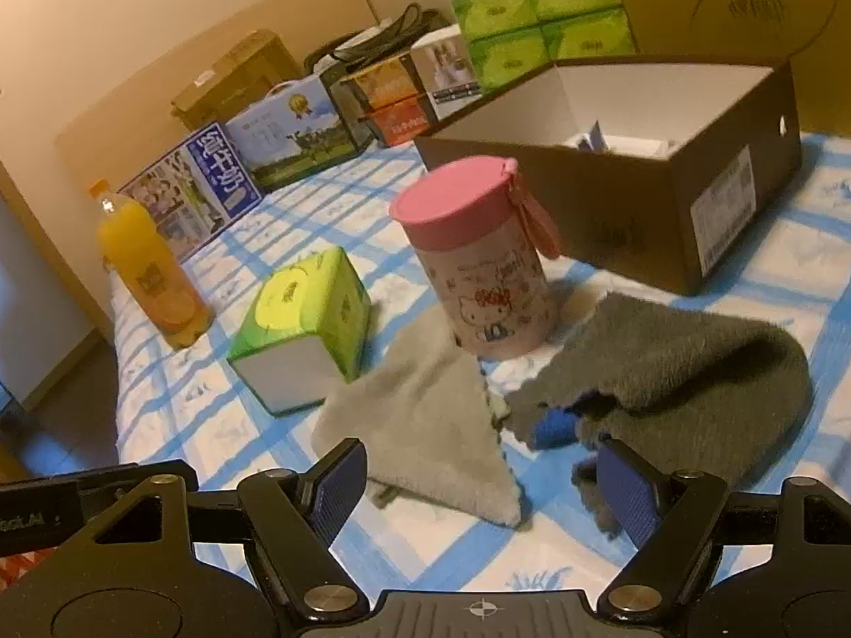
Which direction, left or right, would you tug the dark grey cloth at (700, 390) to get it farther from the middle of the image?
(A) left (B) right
B

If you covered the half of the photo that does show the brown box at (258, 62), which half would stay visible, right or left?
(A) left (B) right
B

